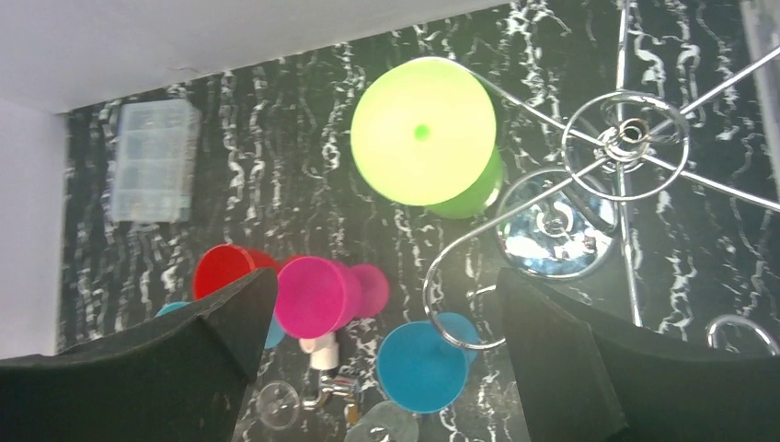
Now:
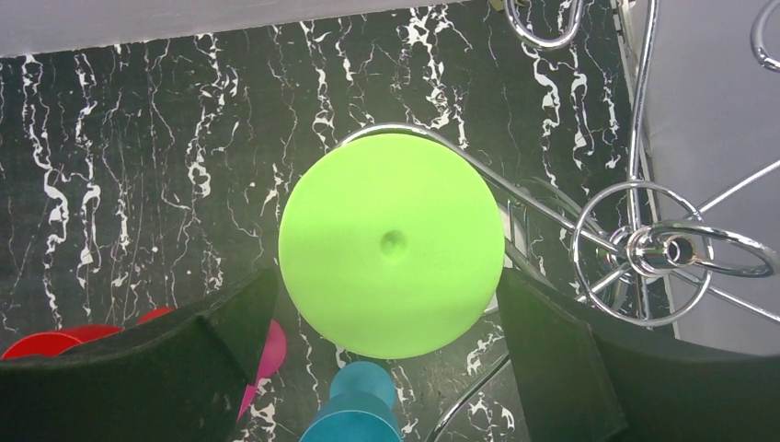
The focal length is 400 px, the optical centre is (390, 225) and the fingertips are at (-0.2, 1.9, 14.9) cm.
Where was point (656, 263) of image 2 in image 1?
[623, 146]
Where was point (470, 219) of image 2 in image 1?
[473, 112]
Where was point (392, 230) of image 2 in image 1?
[421, 124]
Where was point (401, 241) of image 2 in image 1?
[428, 131]
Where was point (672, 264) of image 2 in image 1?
[633, 143]
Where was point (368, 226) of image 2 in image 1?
[406, 120]
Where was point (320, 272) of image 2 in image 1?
[377, 147]
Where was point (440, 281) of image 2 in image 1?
[451, 156]
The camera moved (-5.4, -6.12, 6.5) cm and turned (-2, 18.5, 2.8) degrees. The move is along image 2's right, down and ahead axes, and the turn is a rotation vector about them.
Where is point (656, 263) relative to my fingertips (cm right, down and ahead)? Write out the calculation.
In image 1: (623, 146)
Lens distortion: small
Without the rotation = (623, 146) rotated by (2, -18.5, -2.8) degrees = (470, 134)
Disparity in x = 470 − 656 = -186 px
Pixels from centre = 470 − 390 = 80 px
Depth = (focal length × move right − pixels from centre × move ahead) / disparity = (400 × (-5.4) − 80 × 6.5) / (-186) = (-2160 − 520) / (-186) = -2680 / (-186) = 14.4 cm
Right of the camera = (x − centre x) × depth / focal length = (656 − 390) × 14.4 / 400 = 9.6 cm
Down from the camera = (y − centre y) × depth / focal length = (263 − 225) × 14.4 / 400 = 1.4 cm
Offset = (right, down, depth) − fingertips = (9.6, 1.4, 14.4) − (-0.2, 1.9, 14.9) = (9.8, -0.5, -0.5) cm
Between the fingers? no
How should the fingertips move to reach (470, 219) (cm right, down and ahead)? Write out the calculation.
In image 1: (473, 112)
Lens distortion: small
Without the rotation = (473, 112) rotated by (2, -18.5, -2.8) degrees = (337, 97)
Disparity in x = 337 − 470 = -133 px
Pixels from centre = 337 − 390 = -53 px
Depth = (focal length × move right − pixels from centre × move ahead) / disparity = (400 × (-5.4) − (-53) × 6.5) / (-133) = (-2160 − (-344.5)) / (-133) = -1815.5 / (-133) = 13.7 cm
Right of the camera = (x − centre x) × depth / focal length = (470 − 390) × 13.7 / 400 = 2.7 cm
Down from the camera = (y − centre y) × depth / focal length = (219 − 225) × 13.7 / 400 = -0.2 cm
Offset = (right, down, depth) − fingertips = (2.7, -0.2, 13.7) − (-0.2, 1.9, 14.9) = (2.9, -2.1, -1.2) cm
Between the fingers? no
